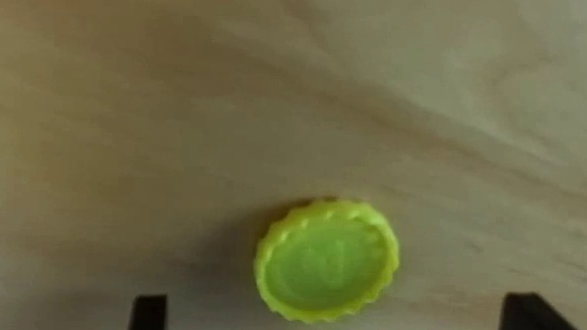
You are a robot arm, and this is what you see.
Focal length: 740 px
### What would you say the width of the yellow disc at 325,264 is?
about 1.2 inches

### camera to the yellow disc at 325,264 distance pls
about 6.3 inches

